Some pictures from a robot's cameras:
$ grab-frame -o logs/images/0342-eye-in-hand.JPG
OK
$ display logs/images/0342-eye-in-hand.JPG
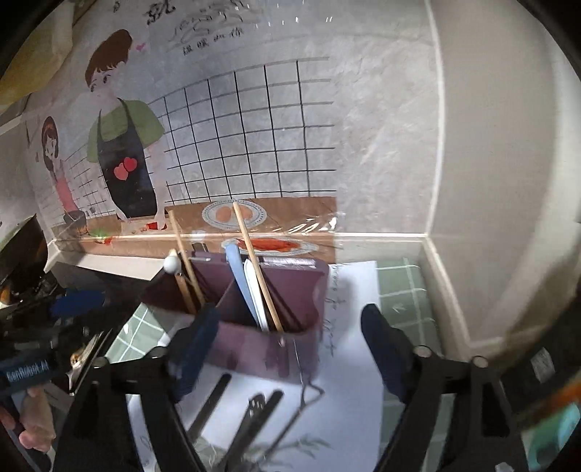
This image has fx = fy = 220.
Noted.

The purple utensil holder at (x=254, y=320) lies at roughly two hundred forty-four millimetres from the camera.
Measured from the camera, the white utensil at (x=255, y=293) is two hundred twenty-two millimetres away.
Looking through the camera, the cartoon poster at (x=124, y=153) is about three hundred thirteen millimetres away.
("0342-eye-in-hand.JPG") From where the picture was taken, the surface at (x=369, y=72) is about one hundred ninety-six millimetres away.
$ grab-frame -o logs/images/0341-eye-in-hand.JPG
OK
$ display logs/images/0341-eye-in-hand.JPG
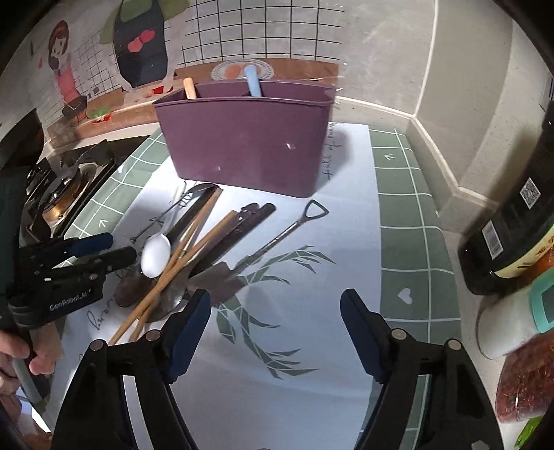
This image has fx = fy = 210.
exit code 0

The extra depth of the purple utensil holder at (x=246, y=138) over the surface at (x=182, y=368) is one hundred twenty millimetres.
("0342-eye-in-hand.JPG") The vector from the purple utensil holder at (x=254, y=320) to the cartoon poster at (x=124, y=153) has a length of three hundred eighty-eight millimetres.
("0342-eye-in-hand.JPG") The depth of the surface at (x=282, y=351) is one hundred seventy millimetres.
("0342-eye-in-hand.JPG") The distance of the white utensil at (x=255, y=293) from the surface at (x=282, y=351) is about seventy-one millimetres.
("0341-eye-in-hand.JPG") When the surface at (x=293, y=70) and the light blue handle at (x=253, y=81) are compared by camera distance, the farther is the surface at (x=293, y=70).
